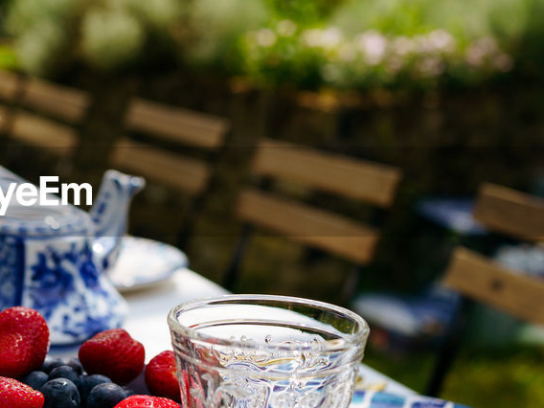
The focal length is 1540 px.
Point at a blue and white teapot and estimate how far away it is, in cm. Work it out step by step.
Position in the image: (63, 260)
Endpoints: (29, 306), (125, 174)
Span in the image = √((125 - 29)² + (306 - 174)²) = 163 px
True span ≈ 11.8 cm
Depth = focal length · true span / span in the image = 1540 · 11.8 / 163 = 111.5 cm
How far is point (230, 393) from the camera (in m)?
0.77
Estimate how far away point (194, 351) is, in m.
0.78
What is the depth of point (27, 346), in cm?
87.6
